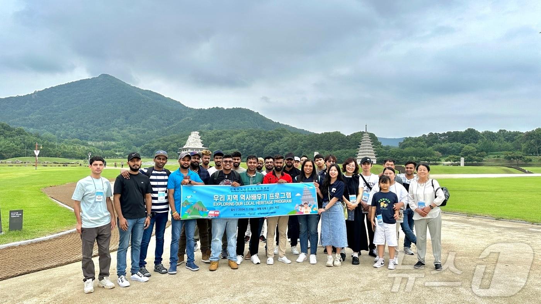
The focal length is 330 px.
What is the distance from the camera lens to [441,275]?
19.1 ft

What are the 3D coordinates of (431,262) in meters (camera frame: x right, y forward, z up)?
(3.22, 6.61, -2.22)

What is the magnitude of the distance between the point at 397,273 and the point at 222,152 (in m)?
4.32

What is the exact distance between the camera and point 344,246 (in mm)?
6676

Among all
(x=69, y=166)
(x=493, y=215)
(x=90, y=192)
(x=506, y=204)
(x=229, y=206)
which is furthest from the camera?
(x=69, y=166)

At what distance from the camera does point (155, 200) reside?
620 centimetres

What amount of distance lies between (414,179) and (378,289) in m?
2.87

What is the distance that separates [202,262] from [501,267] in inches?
228

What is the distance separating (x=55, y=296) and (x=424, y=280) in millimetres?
5945

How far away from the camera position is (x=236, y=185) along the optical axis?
6.78 meters

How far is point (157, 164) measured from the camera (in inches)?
243

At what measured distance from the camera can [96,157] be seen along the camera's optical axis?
5.56 metres

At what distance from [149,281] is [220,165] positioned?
3026 millimetres

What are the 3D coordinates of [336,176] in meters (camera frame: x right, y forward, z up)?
(1.37, 6.87, -0.51)

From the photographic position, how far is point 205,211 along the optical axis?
6.67 meters

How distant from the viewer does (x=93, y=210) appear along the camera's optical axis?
17.7ft

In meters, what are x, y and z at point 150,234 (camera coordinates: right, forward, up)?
(-2.23, 6.14, -1.53)

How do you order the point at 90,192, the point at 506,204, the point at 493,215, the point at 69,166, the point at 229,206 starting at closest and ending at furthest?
the point at 90,192
the point at 229,206
the point at 493,215
the point at 506,204
the point at 69,166

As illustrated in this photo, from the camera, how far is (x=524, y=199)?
1856 cm

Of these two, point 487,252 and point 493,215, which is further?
point 493,215

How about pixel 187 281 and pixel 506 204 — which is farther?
pixel 506 204

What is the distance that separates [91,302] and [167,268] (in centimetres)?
174

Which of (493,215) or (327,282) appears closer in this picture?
(327,282)
